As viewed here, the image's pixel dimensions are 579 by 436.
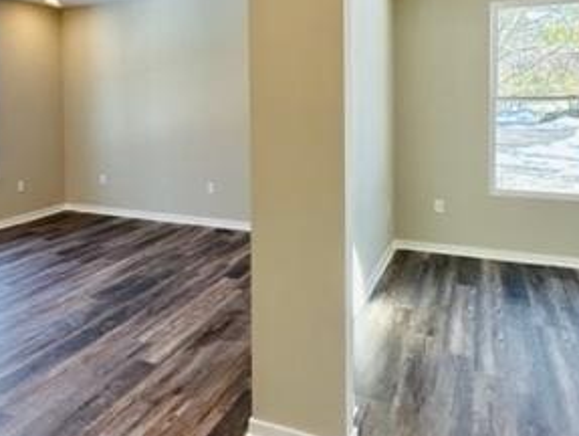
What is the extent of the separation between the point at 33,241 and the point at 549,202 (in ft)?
16.0

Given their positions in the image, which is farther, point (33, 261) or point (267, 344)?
point (33, 261)

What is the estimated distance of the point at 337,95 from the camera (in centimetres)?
207

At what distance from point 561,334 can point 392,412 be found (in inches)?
56.8

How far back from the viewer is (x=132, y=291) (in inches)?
165

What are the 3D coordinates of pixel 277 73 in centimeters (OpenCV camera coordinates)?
(-6, -60, 215)

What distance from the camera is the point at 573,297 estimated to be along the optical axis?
422 centimetres

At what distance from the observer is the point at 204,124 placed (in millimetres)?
6045

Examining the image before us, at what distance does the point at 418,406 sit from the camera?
2.87m

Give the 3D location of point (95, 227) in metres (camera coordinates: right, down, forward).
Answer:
(-2.22, 0.07, 6.10)

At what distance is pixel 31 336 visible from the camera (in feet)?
11.2

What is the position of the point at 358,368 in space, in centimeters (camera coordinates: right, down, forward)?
(35, 78, 324)

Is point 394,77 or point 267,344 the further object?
point 394,77

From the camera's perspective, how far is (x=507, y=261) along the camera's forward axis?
5.00m

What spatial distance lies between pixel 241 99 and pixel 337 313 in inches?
155

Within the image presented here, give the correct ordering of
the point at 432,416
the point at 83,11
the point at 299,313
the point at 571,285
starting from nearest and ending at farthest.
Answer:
the point at 299,313
the point at 432,416
the point at 571,285
the point at 83,11

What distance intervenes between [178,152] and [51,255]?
73.5 inches

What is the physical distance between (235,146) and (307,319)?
3.88 m

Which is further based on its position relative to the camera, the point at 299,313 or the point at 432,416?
the point at 432,416

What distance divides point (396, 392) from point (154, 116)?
4.42m

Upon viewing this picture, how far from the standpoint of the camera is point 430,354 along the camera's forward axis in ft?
11.1

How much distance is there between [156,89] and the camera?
6159mm

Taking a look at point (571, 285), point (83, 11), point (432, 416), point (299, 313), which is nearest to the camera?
point (299, 313)
